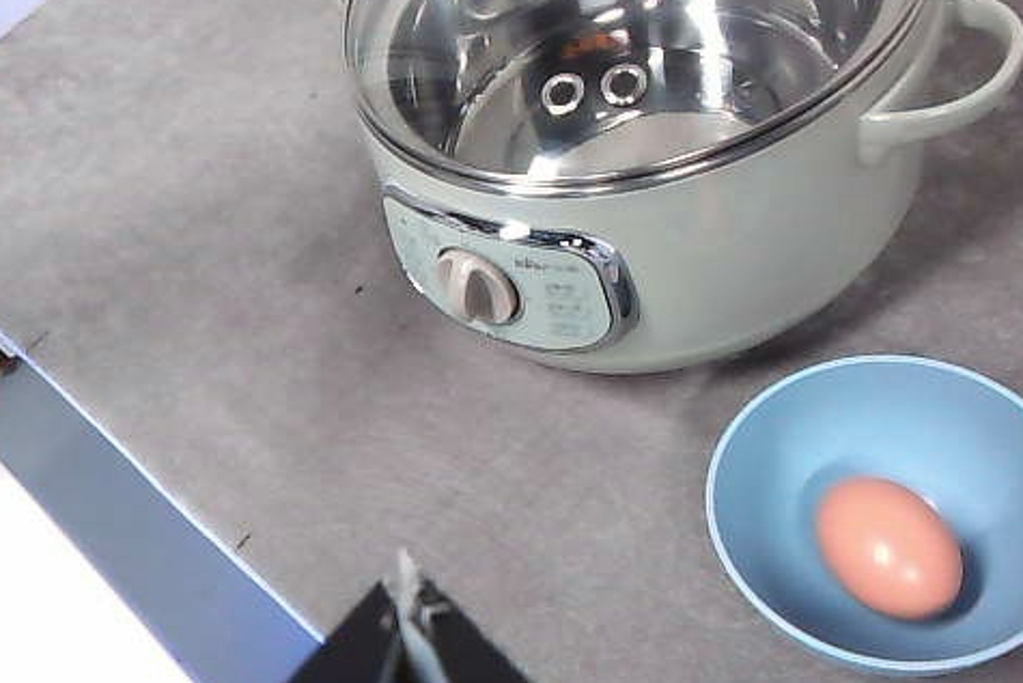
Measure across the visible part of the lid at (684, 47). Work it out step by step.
Physical size ≈ 21.7 cm
Edges: (347, 47), (886, 47)
Size in pixels = 886 - 347 = 539 px
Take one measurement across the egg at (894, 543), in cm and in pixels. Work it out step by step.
Physical size ≈ 4.3 cm
Edges: (848, 590), (932, 506)
Size in pixels = √((932 - 848)² + (590 - 506)²) = 119 px
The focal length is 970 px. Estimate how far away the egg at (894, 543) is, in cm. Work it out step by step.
Depth = focal length × physical size / size in pixels = 970 × 4.3 / 119 = 35.1 cm
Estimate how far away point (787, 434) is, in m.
0.380
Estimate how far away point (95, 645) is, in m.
0.482
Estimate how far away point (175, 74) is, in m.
0.708
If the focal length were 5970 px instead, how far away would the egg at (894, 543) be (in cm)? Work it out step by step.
Depth = focal length × physical size / size in pixels = 5970 × 4.3 / 119 = 215.7 cm
